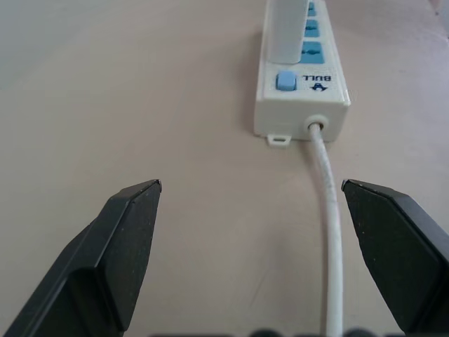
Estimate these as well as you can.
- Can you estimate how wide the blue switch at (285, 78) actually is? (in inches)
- 0.5 inches
